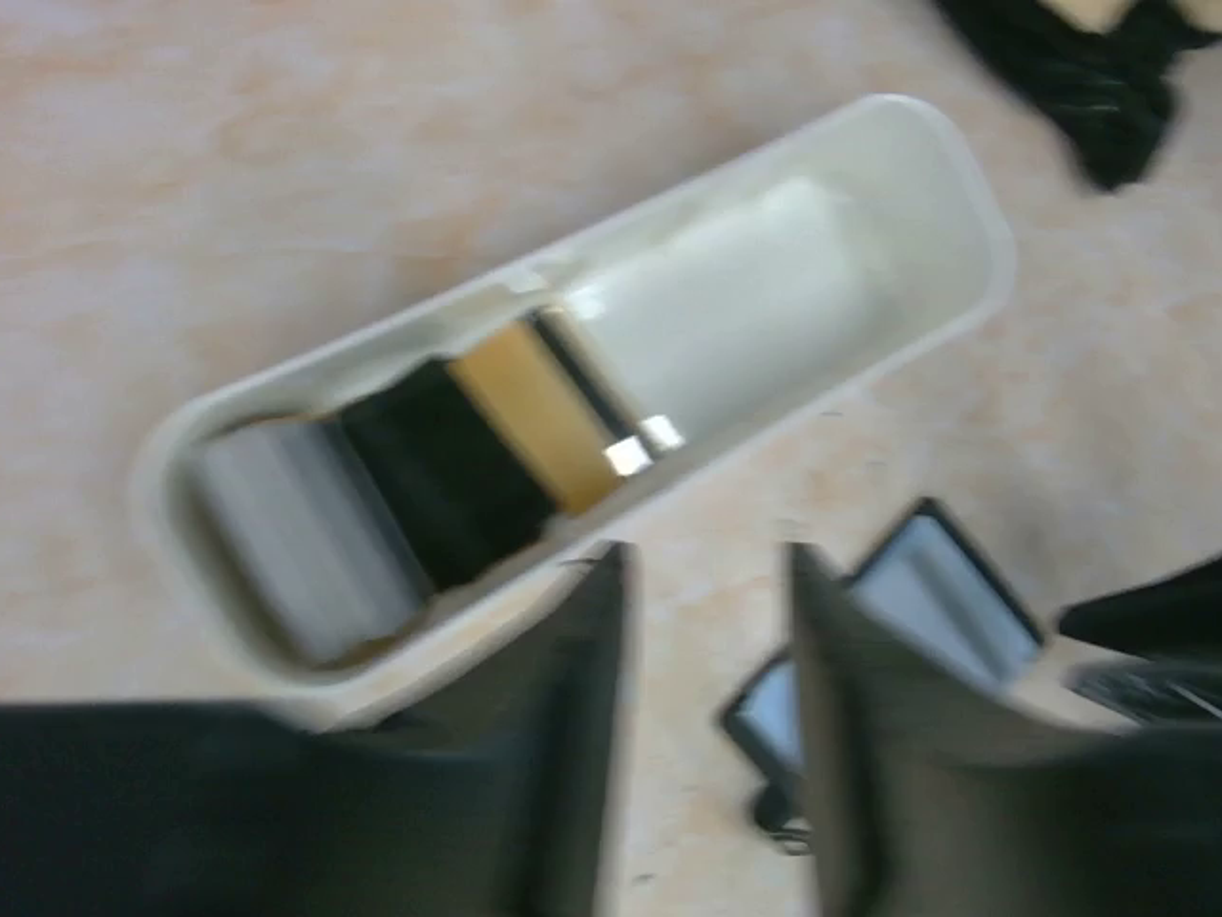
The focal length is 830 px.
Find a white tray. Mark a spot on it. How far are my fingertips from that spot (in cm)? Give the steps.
Where the fingertips would meet: at (707, 566), depth ≈ 14.9 cm
White tray: at (774, 281), depth ≈ 40.5 cm
Ahead = object depth - fingertip depth = 40.5 - 14.9 = 25.6 cm
Right of the fingertips ≈ 3.3 cm
Down from the fingertips ≈ -10.6 cm
Distance = √(ahead² + right² + down²) = √(25.6² + 3.3² + (-10.6)²) = 27.9 cm
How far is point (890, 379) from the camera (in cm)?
42.5
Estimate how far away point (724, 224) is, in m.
0.396
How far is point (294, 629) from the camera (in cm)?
27.4
